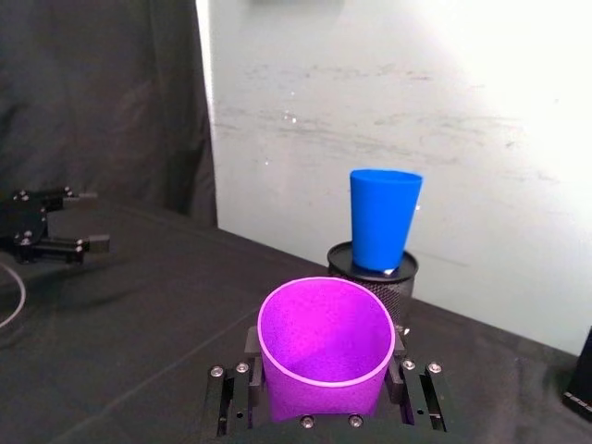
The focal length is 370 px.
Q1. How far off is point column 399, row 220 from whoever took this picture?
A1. 0.303 m, roughly.

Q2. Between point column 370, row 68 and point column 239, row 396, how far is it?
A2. It comes to 0.703 m.

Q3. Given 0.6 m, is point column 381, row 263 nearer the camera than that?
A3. yes

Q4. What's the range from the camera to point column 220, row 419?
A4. 0.121 m from the camera.

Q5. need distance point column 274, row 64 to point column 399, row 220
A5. Roughly 0.679 m in a straight line.

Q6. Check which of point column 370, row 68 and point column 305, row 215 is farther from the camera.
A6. Point column 305, row 215 is more distant.

